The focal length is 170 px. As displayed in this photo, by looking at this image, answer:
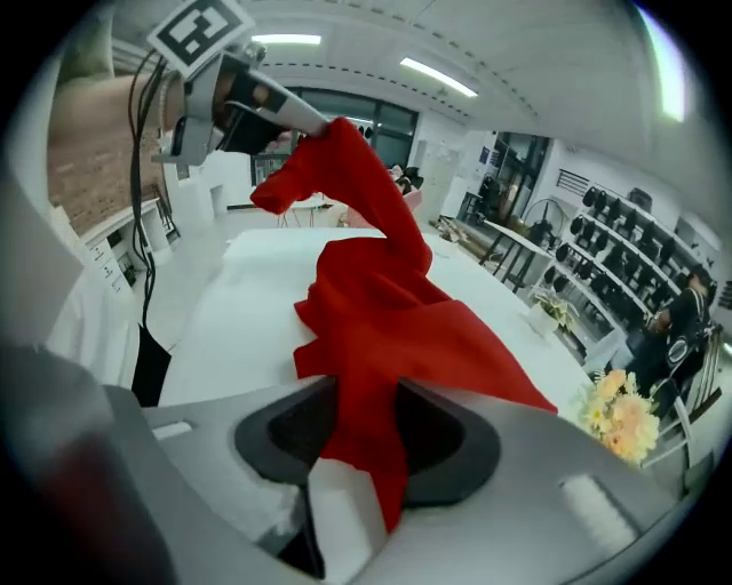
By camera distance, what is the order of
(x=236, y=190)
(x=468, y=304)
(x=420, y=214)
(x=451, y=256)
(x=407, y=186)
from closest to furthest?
1. (x=468, y=304)
2. (x=451, y=256)
3. (x=407, y=186)
4. (x=236, y=190)
5. (x=420, y=214)

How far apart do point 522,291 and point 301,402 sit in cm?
313.5

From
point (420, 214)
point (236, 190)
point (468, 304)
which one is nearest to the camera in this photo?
point (468, 304)

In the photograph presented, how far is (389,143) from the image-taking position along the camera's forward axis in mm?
3178

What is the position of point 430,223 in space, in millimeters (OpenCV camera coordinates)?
(1599, -1722, 3908)

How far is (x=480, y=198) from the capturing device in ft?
13.124

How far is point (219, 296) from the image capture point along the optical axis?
0.655 ft

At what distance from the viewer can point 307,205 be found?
3.752 ft

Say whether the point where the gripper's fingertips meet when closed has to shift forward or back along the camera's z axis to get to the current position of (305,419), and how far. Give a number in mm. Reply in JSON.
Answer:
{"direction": "back", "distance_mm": 30}

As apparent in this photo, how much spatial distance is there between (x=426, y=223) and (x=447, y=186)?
40.12 inches

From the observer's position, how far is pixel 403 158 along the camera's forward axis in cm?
346.9

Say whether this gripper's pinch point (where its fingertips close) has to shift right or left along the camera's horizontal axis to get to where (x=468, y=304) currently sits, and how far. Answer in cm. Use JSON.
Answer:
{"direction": "right", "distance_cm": 18.8}

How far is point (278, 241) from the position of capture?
0.354 meters

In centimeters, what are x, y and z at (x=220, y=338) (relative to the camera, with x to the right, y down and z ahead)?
(-15.8, 4.9, 15.4)

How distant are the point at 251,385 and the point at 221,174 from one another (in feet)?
14.266

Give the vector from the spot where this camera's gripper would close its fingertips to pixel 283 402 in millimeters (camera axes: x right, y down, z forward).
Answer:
(-33, 1, -34)

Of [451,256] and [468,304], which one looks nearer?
[468,304]

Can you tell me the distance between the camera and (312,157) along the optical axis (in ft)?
0.549

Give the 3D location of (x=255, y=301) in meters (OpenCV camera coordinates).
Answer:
(-0.144, 0.009, 0.207)

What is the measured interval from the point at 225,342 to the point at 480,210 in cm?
606.1

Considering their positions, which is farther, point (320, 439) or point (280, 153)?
point (280, 153)

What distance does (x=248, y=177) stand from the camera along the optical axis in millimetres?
2730

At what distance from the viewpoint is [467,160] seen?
330.6 centimetres

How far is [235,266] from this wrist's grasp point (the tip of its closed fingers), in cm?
28.5

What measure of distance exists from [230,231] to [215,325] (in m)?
2.877

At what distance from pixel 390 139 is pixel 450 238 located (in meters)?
4.360

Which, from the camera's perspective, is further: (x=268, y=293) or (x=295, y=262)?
(x=295, y=262)
